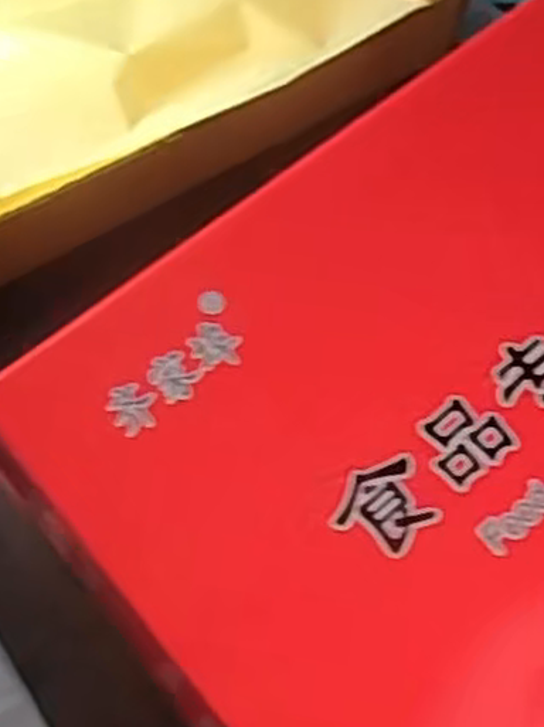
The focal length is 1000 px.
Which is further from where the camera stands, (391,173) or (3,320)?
(3,320)

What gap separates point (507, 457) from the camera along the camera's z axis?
459 millimetres

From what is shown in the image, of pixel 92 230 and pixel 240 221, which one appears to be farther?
pixel 92 230

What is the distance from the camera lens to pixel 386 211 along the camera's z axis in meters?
0.51

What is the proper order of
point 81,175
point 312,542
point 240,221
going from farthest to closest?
point 81,175
point 312,542
point 240,221

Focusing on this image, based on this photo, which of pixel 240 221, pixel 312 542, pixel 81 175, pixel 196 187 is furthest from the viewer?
pixel 196 187

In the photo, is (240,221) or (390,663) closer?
(240,221)

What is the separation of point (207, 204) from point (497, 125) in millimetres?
238

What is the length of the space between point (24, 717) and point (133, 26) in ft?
1.48

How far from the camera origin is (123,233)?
68.4 cm

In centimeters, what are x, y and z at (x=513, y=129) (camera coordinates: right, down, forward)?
(12.4, -12.2, 53.1)

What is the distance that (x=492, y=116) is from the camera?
525 millimetres

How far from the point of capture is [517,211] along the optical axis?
1.739 feet

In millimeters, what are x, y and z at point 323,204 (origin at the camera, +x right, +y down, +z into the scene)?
(25, -79, 500)

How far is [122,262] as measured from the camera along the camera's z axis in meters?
0.70

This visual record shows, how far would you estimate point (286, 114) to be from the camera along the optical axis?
2.184 ft

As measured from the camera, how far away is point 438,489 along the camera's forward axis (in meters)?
0.45

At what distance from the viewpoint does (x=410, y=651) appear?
0.56 meters

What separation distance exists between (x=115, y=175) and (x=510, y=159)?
0.25 m

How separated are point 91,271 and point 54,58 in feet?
0.48

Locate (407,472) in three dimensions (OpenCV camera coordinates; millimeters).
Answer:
(58, 47, 448)

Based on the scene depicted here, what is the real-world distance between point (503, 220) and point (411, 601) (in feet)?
0.70
